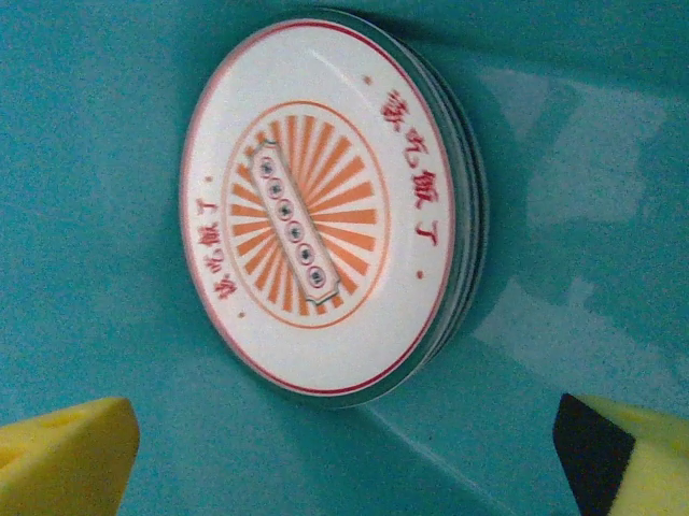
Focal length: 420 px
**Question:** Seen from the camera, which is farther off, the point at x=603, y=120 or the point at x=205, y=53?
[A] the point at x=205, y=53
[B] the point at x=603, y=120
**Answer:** [A] the point at x=205, y=53

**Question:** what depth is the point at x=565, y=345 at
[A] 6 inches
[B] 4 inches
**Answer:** [A] 6 inches

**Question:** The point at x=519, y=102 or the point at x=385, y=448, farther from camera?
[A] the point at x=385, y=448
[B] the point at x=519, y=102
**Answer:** [A] the point at x=385, y=448

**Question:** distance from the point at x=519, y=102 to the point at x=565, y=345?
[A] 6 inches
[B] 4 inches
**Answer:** [B] 4 inches

